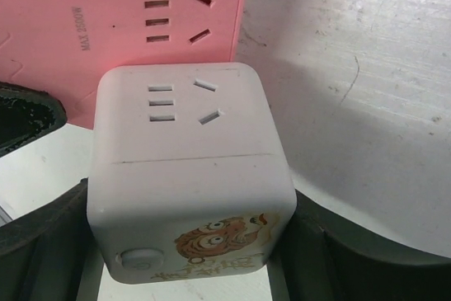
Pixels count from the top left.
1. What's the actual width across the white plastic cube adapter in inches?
2.1 inches
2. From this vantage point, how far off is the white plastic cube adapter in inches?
3.6 inches
